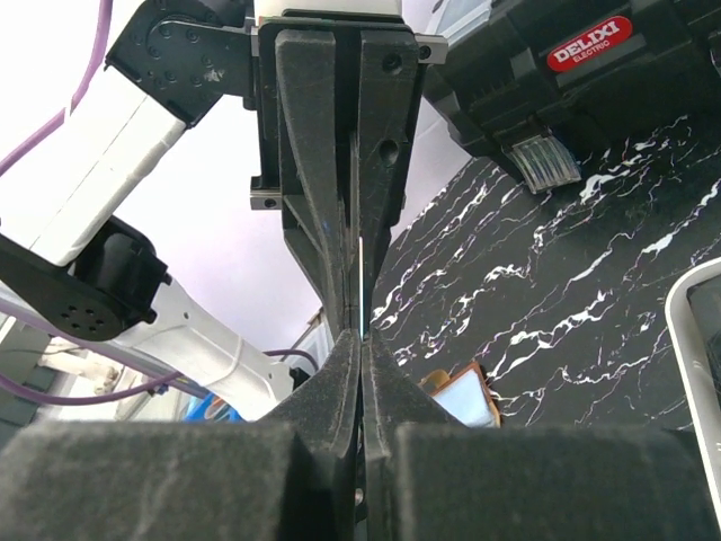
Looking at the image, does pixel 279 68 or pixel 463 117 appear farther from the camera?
pixel 463 117

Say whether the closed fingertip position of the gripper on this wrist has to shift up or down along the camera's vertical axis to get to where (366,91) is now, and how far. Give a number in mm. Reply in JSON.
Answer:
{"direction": "up", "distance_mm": 89}

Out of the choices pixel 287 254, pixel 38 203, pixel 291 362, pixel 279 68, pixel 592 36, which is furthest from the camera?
pixel 291 362

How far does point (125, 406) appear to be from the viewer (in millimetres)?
1473

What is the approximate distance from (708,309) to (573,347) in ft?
0.51

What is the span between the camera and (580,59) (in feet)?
1.50

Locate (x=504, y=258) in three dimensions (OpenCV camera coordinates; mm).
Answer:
(178, -14, 601)

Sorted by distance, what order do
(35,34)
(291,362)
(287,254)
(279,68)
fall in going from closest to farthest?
(279,68), (35,34), (287,254), (291,362)

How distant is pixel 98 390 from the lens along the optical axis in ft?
4.58

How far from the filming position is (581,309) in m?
0.47

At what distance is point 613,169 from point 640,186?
0.05 metres

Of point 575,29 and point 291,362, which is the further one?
point 291,362

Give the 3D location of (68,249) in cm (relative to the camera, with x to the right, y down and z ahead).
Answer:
(-21.9, -1.6, 36.8)

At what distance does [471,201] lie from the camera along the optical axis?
2.365 ft

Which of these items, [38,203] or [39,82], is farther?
[39,82]

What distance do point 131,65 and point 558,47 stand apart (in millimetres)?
381

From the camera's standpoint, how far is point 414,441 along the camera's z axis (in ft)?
0.11

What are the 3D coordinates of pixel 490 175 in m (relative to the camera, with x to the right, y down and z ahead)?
(0.191, -0.140, 0.716)

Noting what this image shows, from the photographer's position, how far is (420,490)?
0.102 feet

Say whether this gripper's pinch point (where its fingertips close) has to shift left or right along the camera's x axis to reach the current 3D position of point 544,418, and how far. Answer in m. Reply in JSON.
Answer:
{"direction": "right", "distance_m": 0.170}

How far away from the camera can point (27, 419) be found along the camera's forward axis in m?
2.33

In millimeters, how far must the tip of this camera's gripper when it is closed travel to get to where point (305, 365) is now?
734

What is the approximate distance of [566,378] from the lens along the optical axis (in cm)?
44.9

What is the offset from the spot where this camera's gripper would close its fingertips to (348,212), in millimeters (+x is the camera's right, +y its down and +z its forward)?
(-5, -44, 48)

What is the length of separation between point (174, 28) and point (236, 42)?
0.03 metres

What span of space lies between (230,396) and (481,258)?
0.35 meters

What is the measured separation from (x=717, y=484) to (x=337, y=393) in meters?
0.27
